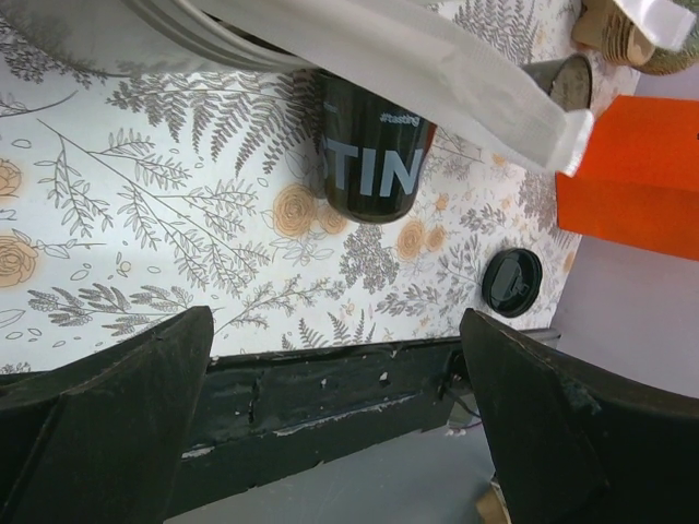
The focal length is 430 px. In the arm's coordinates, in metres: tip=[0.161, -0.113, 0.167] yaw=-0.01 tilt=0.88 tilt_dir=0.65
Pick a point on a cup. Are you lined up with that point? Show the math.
Cup: at (375, 142)
Where the gripper would land if lowered straight down: (160, 225)
Offset right in the image ≈ 0.110 m
Offset up in the image ≈ 0.045 m
Image right, in the arm's axes = (cos(yaw), sin(yaw)) = (cos(-0.01), sin(-0.01)) = (1.000, -0.010)
Image up, in the arm's axes = (-sin(yaw), cos(yaw)) = (0.010, 1.000)
Move = offset right × image right + offset up × image up = 0.110 × (1.000, -0.010) + 0.045 × (0.010, 1.000) = (0.110, 0.044) m
Target = tip + move = (0.161, -0.113) + (0.110, 0.044) = (0.271, -0.069) m
Length of the move = √(0.110² + 0.044²) = 0.118 m
Lined up (within 0.02 m)? 0.118 ≥ 0.02, so no
